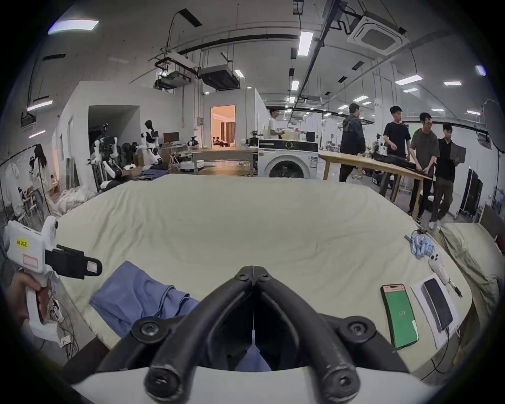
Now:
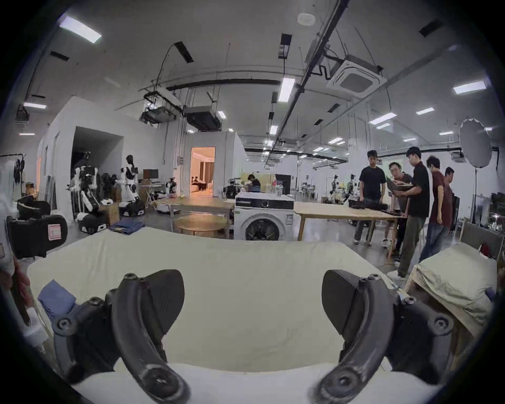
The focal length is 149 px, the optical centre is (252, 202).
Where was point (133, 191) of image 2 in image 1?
[155, 154]
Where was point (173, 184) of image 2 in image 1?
[194, 142]
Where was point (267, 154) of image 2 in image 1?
[290, 112]
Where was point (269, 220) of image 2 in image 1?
[293, 162]
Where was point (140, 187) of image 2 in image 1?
[162, 150]
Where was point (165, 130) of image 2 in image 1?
[181, 94]
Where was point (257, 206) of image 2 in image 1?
[281, 148]
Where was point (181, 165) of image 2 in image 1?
[201, 125]
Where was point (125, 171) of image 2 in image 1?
[145, 136]
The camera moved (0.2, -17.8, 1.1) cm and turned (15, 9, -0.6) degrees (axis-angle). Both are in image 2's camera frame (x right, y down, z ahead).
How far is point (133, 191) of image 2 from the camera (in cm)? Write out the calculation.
Same point in image 1: (155, 154)
Lens distortion: too large to triangulate
Depth ≈ 302.7 cm
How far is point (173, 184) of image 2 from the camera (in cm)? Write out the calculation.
Same point in image 1: (194, 142)
Lens distortion: too large to triangulate
Depth ≈ 360.1 cm
